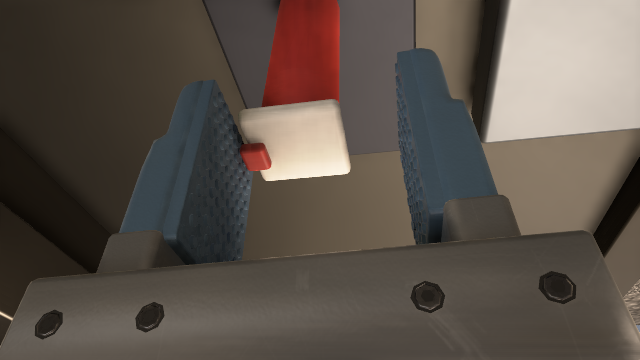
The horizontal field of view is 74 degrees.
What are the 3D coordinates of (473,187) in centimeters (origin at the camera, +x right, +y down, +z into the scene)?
(2.9, 0.1, 8.0)

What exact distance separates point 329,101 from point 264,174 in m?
0.04

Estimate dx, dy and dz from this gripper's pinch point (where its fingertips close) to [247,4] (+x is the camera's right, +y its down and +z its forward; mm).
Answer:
(-30, -55, 52)

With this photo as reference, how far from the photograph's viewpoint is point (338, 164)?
0.445 ft

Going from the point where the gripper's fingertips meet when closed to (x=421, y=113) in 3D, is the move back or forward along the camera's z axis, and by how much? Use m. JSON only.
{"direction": "back", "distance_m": 0.034}

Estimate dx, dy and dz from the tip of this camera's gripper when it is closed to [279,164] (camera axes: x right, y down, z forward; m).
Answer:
(-0.012, 0.015, 0.007)

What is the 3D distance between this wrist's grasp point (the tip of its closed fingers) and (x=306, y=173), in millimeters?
20

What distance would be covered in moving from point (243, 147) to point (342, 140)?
3.0cm

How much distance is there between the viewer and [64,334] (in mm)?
68

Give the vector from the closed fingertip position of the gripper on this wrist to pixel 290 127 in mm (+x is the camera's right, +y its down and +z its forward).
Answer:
(-7, 4, -6)

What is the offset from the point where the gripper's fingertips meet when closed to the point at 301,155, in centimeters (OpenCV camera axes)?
(-0.4, 1.2, 0.3)

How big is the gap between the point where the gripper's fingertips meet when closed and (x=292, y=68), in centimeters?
1.9

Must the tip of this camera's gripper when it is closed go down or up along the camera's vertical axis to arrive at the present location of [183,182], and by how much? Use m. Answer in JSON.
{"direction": "down", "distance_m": 0.020}

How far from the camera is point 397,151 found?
0.865ft

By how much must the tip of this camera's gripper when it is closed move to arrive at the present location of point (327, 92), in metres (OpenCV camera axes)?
(0.004, -0.008, 0.004)

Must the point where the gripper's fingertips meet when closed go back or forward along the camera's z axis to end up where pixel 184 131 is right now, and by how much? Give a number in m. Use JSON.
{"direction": "back", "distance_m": 0.025}

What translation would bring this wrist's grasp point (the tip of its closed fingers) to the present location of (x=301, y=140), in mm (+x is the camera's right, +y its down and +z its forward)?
(-4, 8, -2)

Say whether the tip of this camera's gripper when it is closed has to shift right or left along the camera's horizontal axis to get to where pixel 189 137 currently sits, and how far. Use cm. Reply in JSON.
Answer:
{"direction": "left", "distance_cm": 3.1}

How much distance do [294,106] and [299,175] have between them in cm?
2.8

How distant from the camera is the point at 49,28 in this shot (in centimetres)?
20.5
